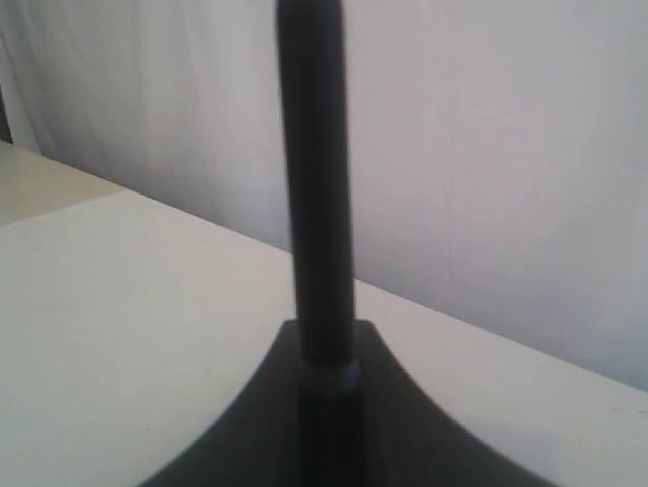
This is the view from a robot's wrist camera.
(1) distance camera point 265,92
Solution: Approximately 85.0 cm.
(2) Work out how far point 195,337 is from the camera's viewpoint.
Solution: Approximately 61.1 cm.
(3) In this image, which is closer: point 483,474 or point 489,48?
Solution: Point 483,474.
(4) Let me check the distance from point 509,273 to point 489,48.
Solution: Approximately 26.1 cm.
(5) If I'm looking through this camera, how far away is point 381,451?
Solution: Approximately 7.0 cm.
(6) So how far away from us is point 509,273 in this picture?
Solution: Approximately 63.8 cm.
(7) does point 631,187 exceed 30 cm in distance from the camera
Solution: Yes.
(8) What distance separates point 195,337 from point 381,451?
Solution: Approximately 56.9 cm.
